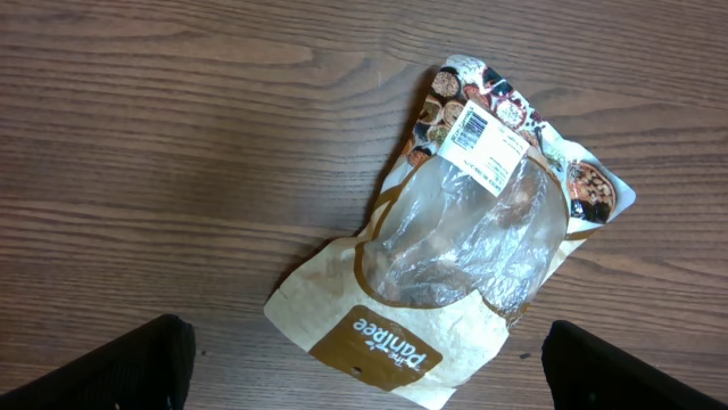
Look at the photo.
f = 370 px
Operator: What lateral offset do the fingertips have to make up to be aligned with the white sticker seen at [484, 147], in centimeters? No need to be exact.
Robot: 7 centimeters to the right
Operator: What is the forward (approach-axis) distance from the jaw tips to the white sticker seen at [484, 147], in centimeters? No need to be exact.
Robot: approx. 14 centimeters
